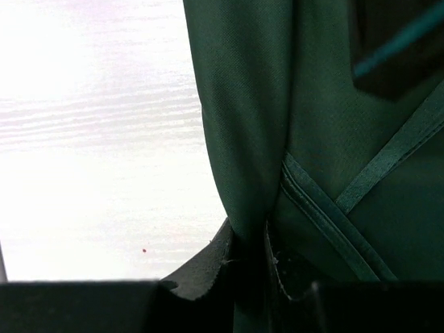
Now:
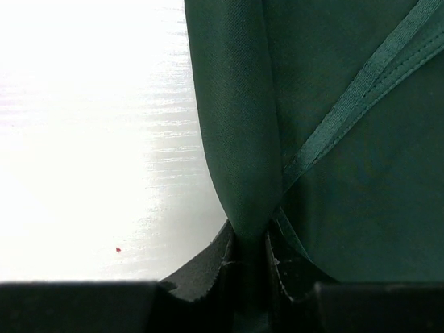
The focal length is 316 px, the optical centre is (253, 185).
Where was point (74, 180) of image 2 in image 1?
[110, 190]
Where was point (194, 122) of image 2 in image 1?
[203, 138]
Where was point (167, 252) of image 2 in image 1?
[184, 257]
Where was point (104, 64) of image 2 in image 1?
[127, 92]
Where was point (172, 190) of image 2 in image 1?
[186, 201]
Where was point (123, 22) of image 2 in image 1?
[140, 55]
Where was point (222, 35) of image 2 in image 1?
[211, 58]
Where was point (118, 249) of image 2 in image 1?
[144, 250]
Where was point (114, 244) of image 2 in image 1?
[140, 246]
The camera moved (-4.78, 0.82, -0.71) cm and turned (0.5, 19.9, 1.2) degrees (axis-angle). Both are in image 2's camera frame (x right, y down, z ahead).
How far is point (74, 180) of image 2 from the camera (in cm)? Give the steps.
In image 1: (110, 190)
Lens distortion: small
With the camera's turn undone = (110, 190) rotated by (-0.5, -19.9, -1.2) degrees = (-55, 200)
Parallax in x = -55 - 74 = -129 px
Pixels from centre = -55 - 253 = -308 px
Depth = (focal length × move right - pixels from centre × move ahead) / parallax = (316 × (-4.78) - (-308) × (-0.71)) / (-129) = (-1510.48 - 218.68) / (-129) = -1729.16 / (-129) = 13.4 cm
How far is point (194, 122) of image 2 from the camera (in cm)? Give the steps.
In image 1: (203, 138)
Lens distortion: small
With the camera's turn undone = (203, 138) rotated by (-0.5, -19.9, -1.2) degrees = (78, 137)
Parallax in x = 78 - 194 = -116 px
Pixels from centre = 78 - 253 = -175 px
Depth = (focal length × move right - pixels from centre × move ahead) / parallax = (316 × (-4.78) - (-175) × (-0.71)) / (-116) = (-1510.48 - 124.25) / (-116) = -1634.73 / (-116) = 14.1 cm
